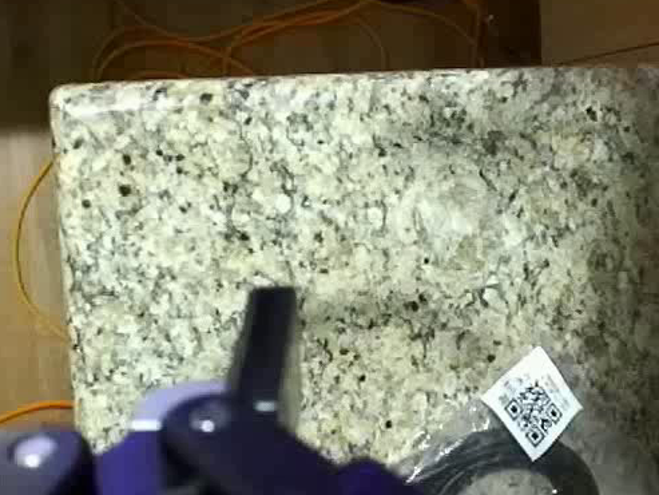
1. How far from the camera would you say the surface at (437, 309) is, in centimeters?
59.4 centimeters
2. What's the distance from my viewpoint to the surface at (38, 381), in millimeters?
1395 millimeters
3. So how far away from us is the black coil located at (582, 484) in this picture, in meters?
0.613 meters
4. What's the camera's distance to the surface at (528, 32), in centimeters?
143.5 centimeters
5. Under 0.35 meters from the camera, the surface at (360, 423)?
no
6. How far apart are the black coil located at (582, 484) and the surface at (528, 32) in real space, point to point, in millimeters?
957 millimeters
